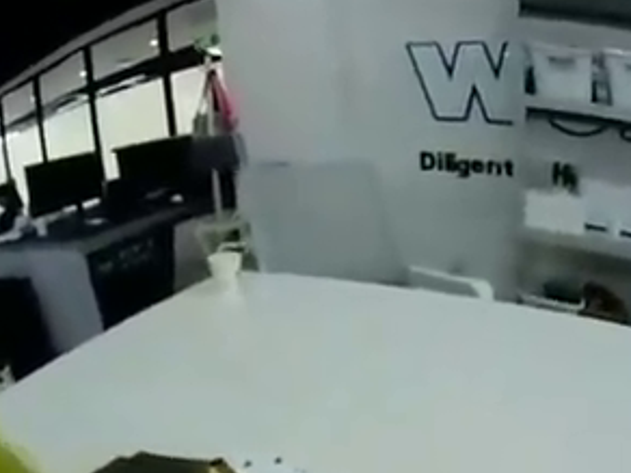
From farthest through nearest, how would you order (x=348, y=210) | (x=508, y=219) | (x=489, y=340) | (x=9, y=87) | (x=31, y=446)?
(x=9, y=87)
(x=508, y=219)
(x=348, y=210)
(x=489, y=340)
(x=31, y=446)

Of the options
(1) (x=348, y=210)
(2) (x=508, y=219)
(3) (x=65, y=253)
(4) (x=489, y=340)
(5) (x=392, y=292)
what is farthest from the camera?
(2) (x=508, y=219)

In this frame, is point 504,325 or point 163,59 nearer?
point 504,325

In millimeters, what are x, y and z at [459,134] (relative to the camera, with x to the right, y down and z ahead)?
(779, -589, 2396)

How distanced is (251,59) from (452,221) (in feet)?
4.823

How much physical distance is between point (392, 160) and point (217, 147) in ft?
3.213

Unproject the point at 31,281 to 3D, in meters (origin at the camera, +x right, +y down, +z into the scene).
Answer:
(-1.585, 0.170, 2.218)

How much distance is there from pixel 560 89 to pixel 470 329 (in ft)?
4.677

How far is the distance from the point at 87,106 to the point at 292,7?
2.679 m

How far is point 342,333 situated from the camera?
2.447 ft

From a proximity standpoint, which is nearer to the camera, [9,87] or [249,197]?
[249,197]

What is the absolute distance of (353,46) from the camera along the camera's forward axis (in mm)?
2506

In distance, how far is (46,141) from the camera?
4473 millimetres

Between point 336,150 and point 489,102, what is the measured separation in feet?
2.944

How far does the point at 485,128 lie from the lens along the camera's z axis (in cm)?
233.0

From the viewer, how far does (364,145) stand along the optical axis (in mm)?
2612

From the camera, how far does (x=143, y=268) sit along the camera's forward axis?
231.9 centimetres

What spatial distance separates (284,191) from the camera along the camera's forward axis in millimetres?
1244

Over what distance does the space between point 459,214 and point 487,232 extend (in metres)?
0.180

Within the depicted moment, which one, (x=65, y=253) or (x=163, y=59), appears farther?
(x=163, y=59)

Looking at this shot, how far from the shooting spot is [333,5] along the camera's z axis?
2384mm

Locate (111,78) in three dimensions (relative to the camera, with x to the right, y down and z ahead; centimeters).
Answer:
(-184.3, -162.6, 390.8)

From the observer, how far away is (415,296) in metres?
0.899
